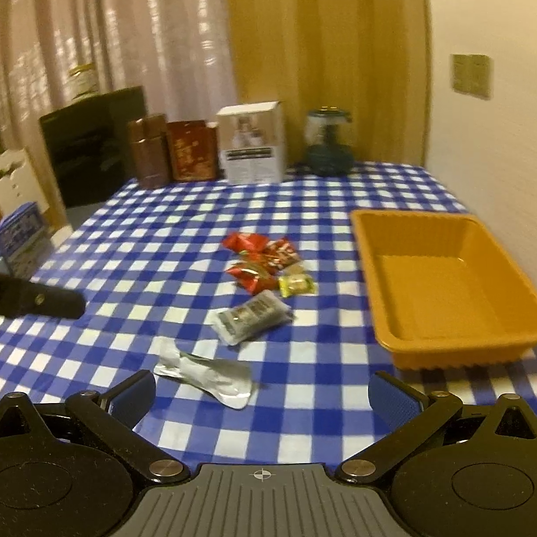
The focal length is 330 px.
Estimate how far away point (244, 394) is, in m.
0.309
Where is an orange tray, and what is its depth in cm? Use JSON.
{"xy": [453, 293], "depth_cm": 39.7}
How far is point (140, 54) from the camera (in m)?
1.331
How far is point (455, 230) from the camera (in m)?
0.444
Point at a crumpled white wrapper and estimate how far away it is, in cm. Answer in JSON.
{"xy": [205, 375], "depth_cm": 31.6}
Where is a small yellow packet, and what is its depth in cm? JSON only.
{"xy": [297, 285], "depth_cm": 42.9}
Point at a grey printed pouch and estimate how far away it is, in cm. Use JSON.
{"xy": [249, 318], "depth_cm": 37.1}
